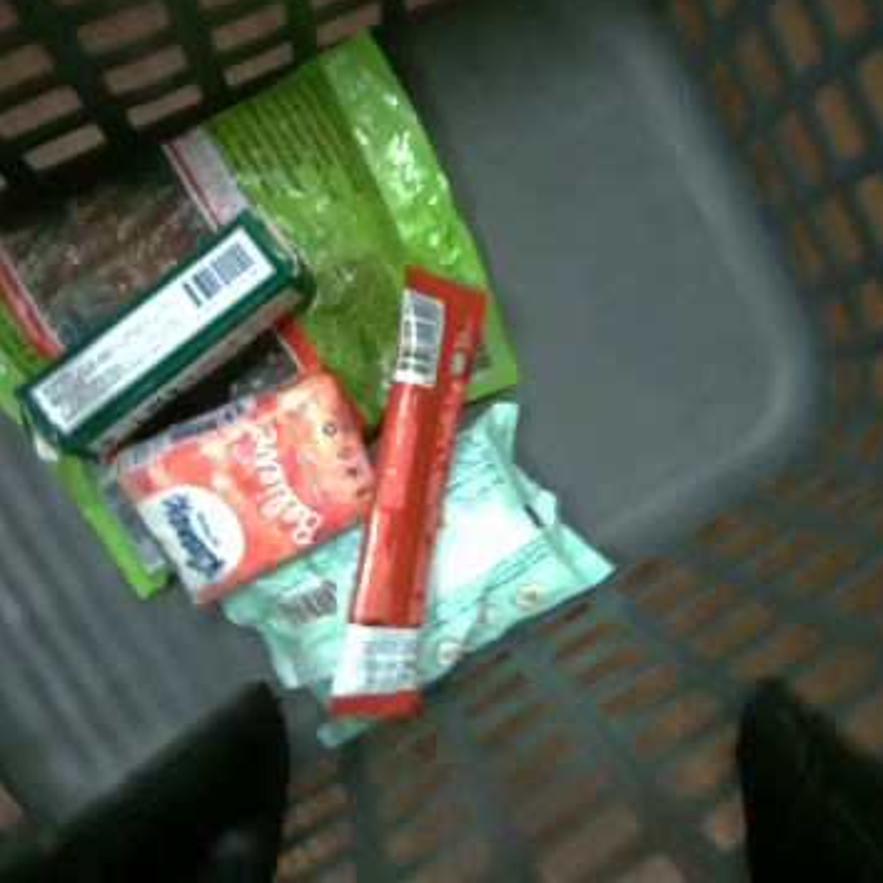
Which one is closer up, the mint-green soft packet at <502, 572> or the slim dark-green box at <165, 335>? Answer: slim dark-green box
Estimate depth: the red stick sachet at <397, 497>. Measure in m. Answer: 0.275
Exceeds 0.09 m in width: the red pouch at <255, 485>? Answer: Nope
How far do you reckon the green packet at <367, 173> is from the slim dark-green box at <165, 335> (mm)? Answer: 97
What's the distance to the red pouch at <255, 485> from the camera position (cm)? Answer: 26.1
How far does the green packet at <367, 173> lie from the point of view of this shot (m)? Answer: 0.297
